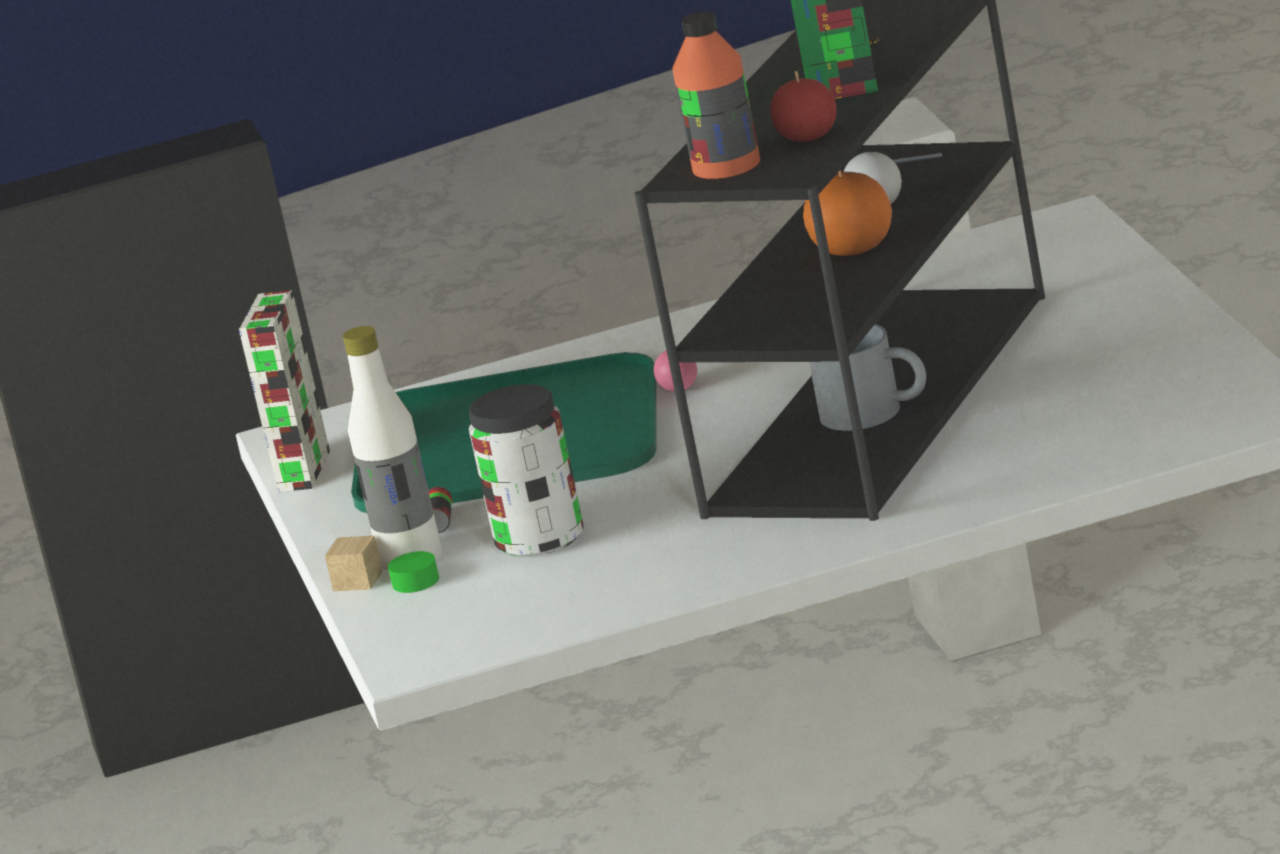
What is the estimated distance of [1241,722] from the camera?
5.75 metres

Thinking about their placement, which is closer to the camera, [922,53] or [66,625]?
[922,53]

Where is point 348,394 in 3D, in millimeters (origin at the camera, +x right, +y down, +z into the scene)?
(-441, -49, 7226)

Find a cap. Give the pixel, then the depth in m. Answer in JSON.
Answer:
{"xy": [413, 572], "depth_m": 4.380}

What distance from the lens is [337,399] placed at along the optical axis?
284.12 inches

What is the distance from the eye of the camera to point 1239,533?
6223 mm

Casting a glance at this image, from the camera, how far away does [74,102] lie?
7.88 m

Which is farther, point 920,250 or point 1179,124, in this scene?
point 1179,124

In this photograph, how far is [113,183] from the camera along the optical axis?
5916 millimetres

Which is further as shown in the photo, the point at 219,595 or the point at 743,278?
the point at 219,595

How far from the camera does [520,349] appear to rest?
7260 mm

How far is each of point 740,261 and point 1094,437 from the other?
9.924 ft

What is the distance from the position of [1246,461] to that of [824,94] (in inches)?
20.02

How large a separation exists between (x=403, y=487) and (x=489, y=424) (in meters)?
0.11

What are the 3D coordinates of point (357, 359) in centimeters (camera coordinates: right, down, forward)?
(-25.8, -6.2, 436.6)

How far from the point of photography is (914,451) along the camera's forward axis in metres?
4.44

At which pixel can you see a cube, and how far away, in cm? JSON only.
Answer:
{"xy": [353, 563], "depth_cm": 440.4}

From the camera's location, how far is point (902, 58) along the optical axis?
4.48m

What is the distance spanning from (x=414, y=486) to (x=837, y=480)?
39.1cm
